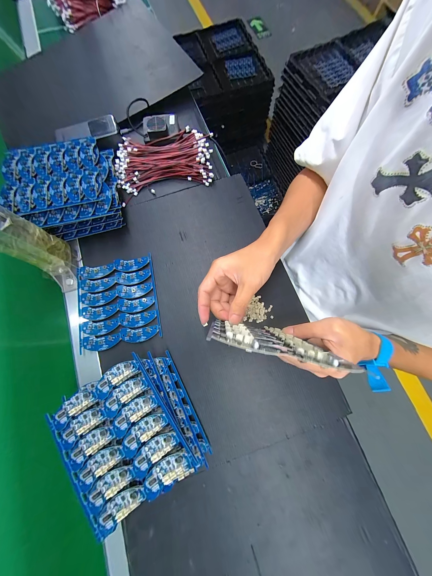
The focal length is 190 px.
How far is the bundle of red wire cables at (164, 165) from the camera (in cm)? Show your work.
Opposite edges: (114, 165), (212, 151)
Real size ≈ 21.3 cm
Apparent size = √((212 - 114)² + (165 - 151)²) = 99 px
Distance = focal length · real size / apparent size = 190 · 21.3 / 99 = 40.9 cm
